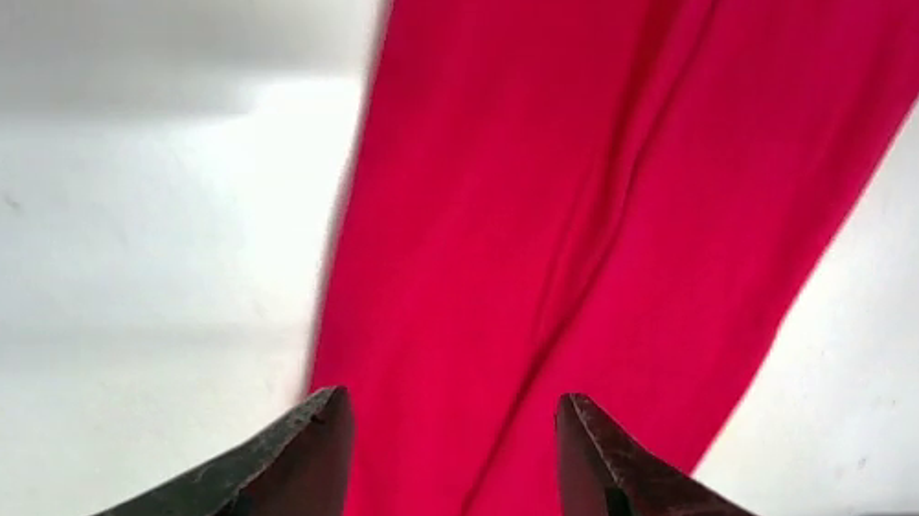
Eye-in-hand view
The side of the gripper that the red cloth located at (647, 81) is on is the right.
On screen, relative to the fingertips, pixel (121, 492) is lower.
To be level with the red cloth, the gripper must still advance 5.2 inches.
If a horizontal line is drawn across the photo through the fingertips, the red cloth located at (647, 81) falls above it.
